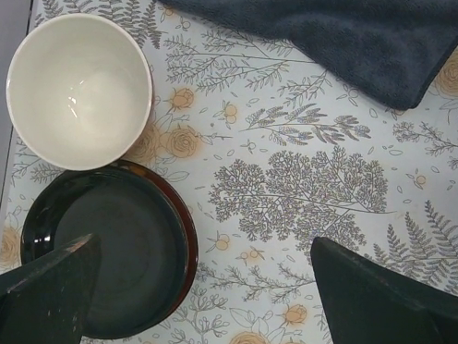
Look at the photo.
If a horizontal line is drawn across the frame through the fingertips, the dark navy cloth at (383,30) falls above it.
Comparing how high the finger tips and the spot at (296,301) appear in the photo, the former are higher.
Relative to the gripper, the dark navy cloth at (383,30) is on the right.
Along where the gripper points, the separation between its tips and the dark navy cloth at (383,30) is 21.3 cm.
